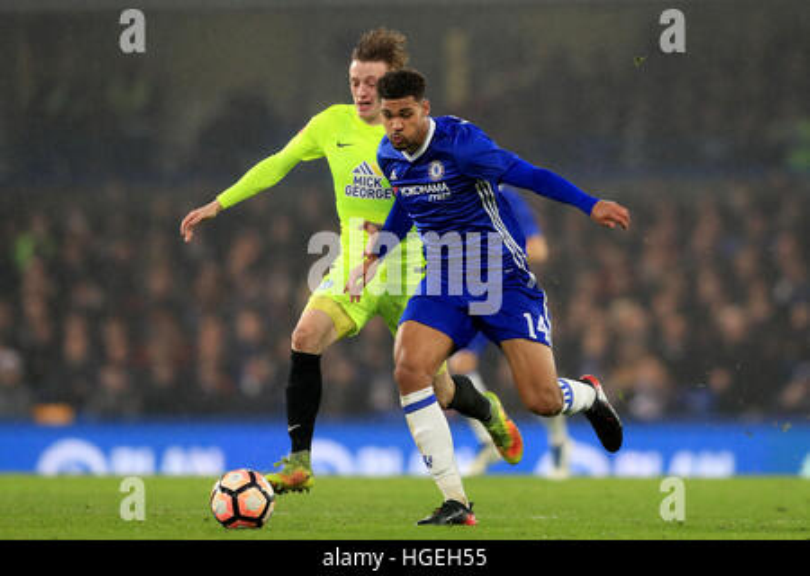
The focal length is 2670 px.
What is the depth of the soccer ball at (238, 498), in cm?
1235.9
